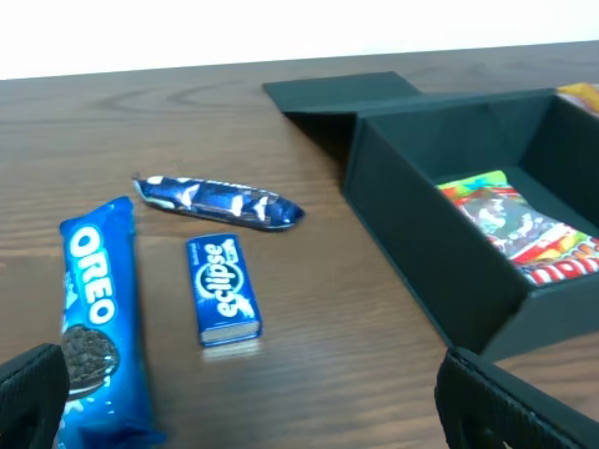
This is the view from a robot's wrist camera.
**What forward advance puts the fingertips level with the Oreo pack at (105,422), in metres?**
0.055 m

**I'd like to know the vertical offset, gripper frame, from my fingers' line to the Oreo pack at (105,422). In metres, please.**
down 0.090 m

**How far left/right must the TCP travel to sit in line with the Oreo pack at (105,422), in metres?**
left 0.065 m

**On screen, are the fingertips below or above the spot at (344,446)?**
above

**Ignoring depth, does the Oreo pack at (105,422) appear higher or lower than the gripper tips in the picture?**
lower

